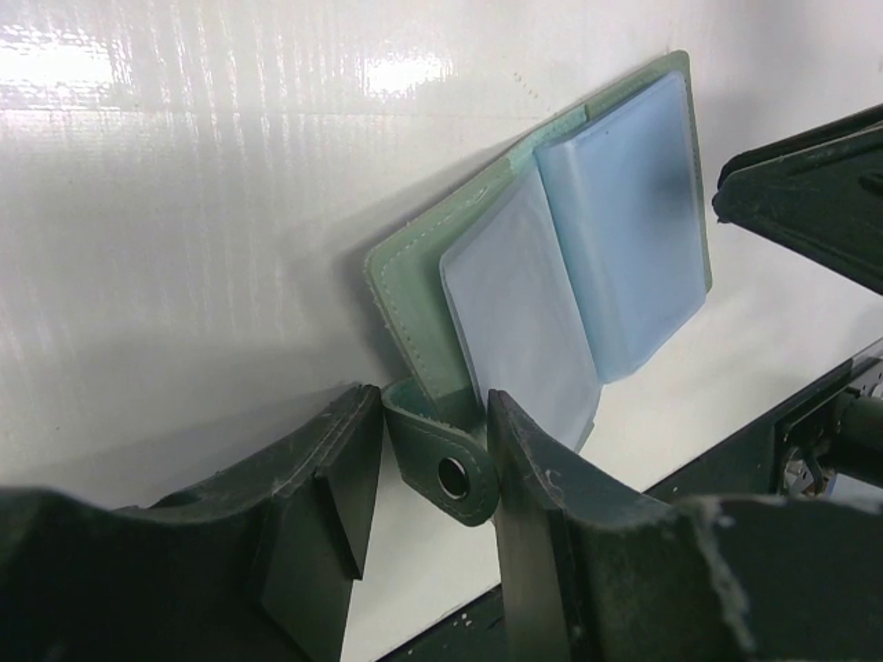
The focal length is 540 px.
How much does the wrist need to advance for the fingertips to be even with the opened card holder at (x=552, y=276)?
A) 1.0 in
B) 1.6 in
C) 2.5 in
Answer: B)
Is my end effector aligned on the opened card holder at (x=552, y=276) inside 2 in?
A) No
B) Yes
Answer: B)
